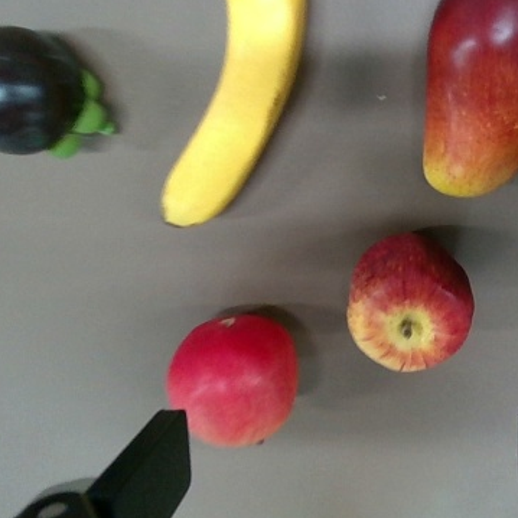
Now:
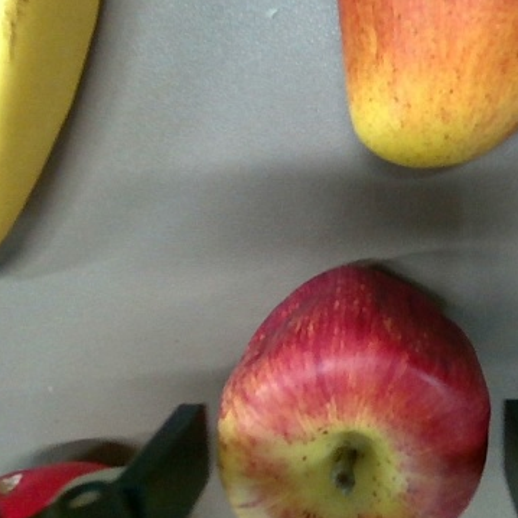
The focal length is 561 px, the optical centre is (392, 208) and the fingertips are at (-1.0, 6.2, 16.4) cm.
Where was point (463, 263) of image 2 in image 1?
[467, 233]
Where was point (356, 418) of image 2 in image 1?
[417, 308]
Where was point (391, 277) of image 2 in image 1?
[431, 239]
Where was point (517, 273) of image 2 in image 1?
[493, 241]
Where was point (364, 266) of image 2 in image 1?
[416, 231]
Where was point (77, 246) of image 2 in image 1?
[263, 204]
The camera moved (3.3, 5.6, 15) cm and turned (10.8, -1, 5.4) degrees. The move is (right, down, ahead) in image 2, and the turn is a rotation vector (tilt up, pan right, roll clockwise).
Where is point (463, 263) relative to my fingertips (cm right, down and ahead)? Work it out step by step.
In image 1: (467, 233)
Lens distortion: small
Corrected for the turn = (467, 233) rotated by (-10.8, 1, -5.4) degrees = (486, 333)
Shift in y = 333 - 263 = 70 px
Pixels from centre = 333 - 208 = 125 px
Depth = (focal length × move down - pixels from centre × move ahead) / shift = (561 × 5.6 - 125 × 15) / 70 = (3141.6 - 1875) / 70 = 1266.6 / 70 = 18.1 cm
Right of the camera = (x - centre x) × depth / focal length = (463 - 392) × 18.1 / 561 = 2.3 cm
Down from the camera = (y - centre y) × depth / focal length = (263 - 208) × 18.1 / 561 = 1.8 cm
Offset = (right, down, depth) - fingertips = (2.3, 1.8, 18.1) - (-1.0, 6.2, 16.4) = (3.3, -4.4, 1.7) cm
Is that point where the fingertips would close? no
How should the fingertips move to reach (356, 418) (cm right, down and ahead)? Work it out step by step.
In image 1: (417, 308)
Lens distortion: small
Corrected for the turn = (417, 308) rotated by (-10.8, 1, -5.4) degrees = (443, 419)
Shift in x = 443 - 356 = 87 px
Pixels from centre = 443 - 392 = 51 px
Depth = (focal length × move right - pixels from centre × move ahead) / shift = (561 × 3.3 - 51 × 15) / 87 = (1851.3 - 765) / 87 = 1086.3 / 87 = 12.5 cm
Right of the camera = (x - centre x) × depth / focal length = (356 - 392) × 12.5 / 561 = -0.8 cm
Down from the camera = (y - centre y) × depth / focal length = (418 - 208) × 12.5 / 561 = 4.7 cm
Offset = (right, down, depth) - fingertips = (-0.8, 4.7, 12.5) - (-1.0, 6.2, 16.4) = (0.2, -1.5, -3.9) cm
Is that point where the fingertips would close? no
